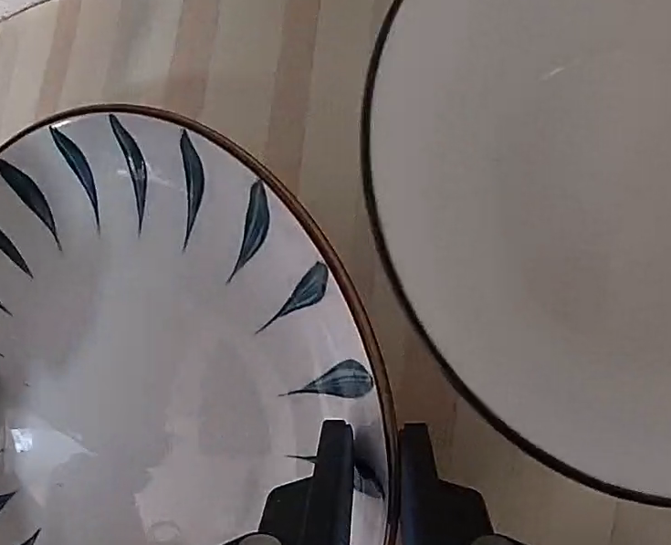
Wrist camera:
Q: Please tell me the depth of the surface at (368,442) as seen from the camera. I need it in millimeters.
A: 117 millimeters
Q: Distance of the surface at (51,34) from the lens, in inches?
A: 7.4 inches
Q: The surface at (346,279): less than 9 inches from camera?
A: Yep
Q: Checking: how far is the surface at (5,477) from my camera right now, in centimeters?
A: 17.3 centimeters
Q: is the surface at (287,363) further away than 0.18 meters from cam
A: Nope
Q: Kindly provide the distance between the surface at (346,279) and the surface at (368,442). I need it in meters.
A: 0.035 meters
